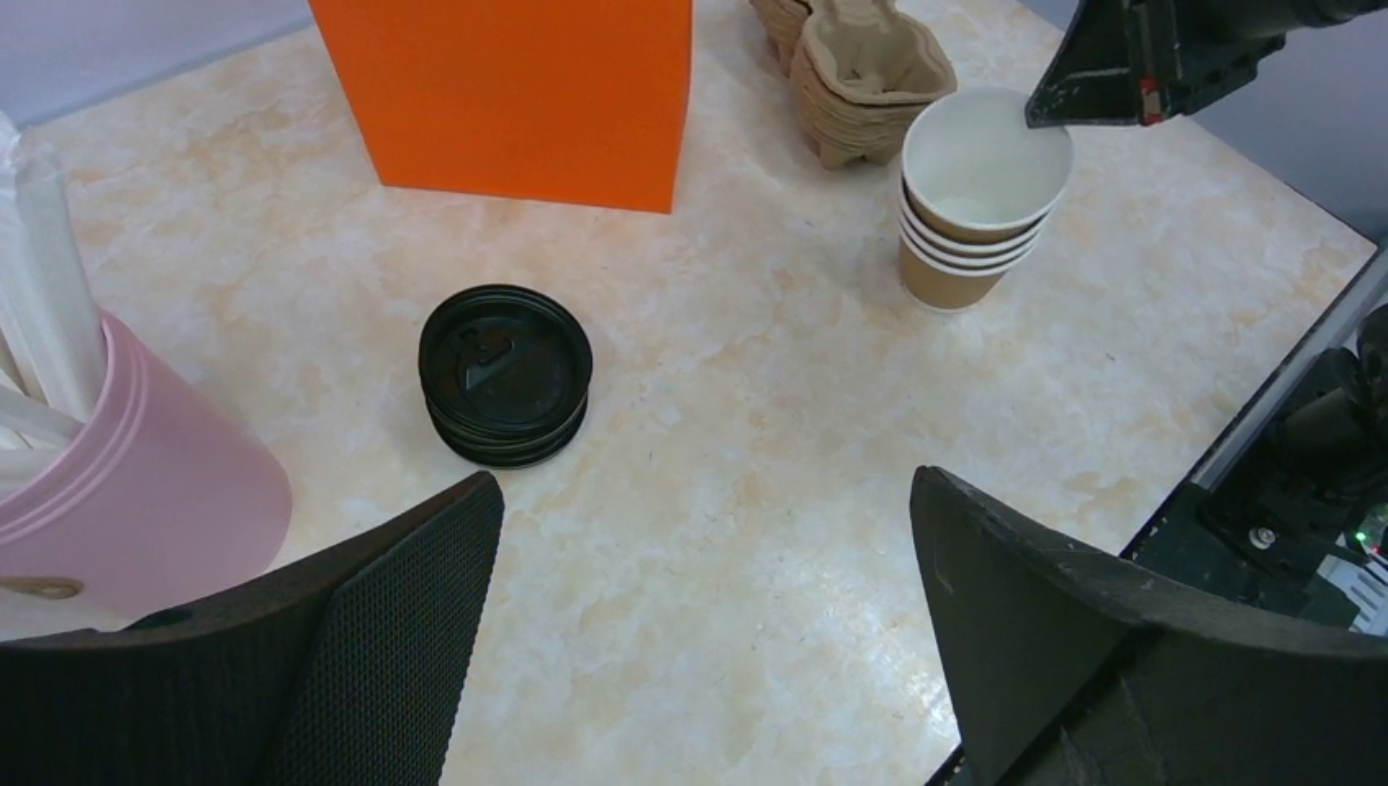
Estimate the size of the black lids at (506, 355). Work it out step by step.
Actual span ≈ 10.3 cm
Endpoints: (506, 285), (506, 467)
Apparent span = 467 - 285 = 182 px
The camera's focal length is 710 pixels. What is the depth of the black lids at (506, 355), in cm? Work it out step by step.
Distance from the camera = focal length · actual span / apparent span = 710 · 10.3 / 182 = 40.2 cm
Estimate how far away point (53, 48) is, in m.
0.502
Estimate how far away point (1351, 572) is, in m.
0.435
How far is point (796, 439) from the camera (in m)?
0.447
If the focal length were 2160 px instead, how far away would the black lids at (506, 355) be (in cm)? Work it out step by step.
Distance from the camera = focal length · actual span / apparent span = 2160 · 10.3 / 182 = 122.2 cm
